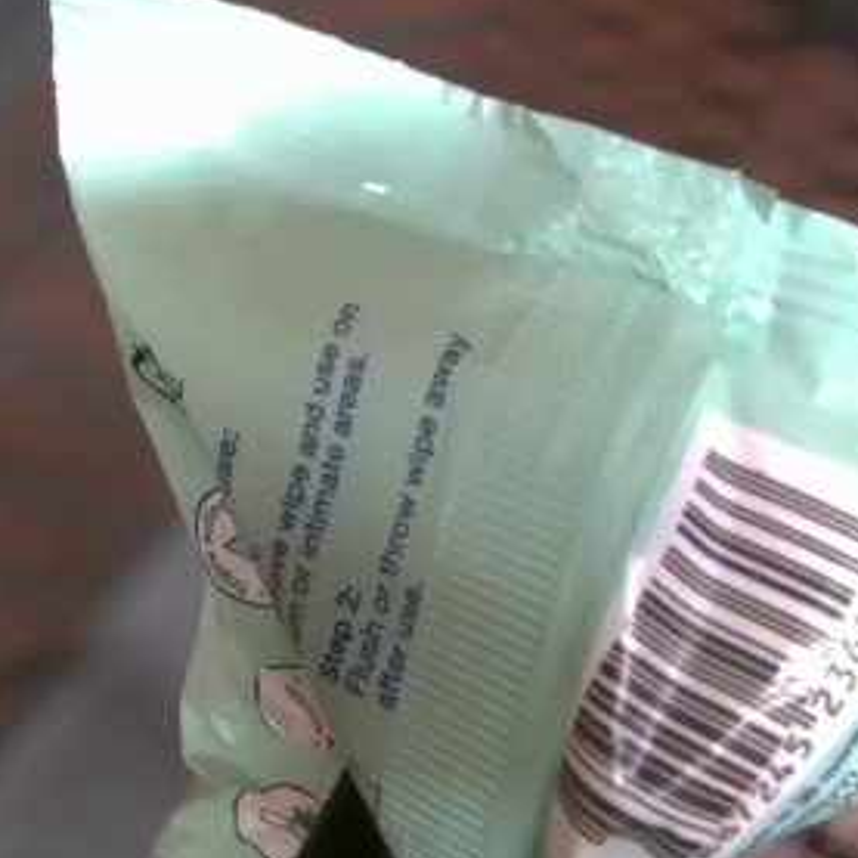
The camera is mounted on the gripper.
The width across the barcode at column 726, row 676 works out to 0.016 m.
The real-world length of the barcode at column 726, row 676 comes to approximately 0.026 m.
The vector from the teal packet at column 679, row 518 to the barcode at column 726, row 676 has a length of 0.011 m.
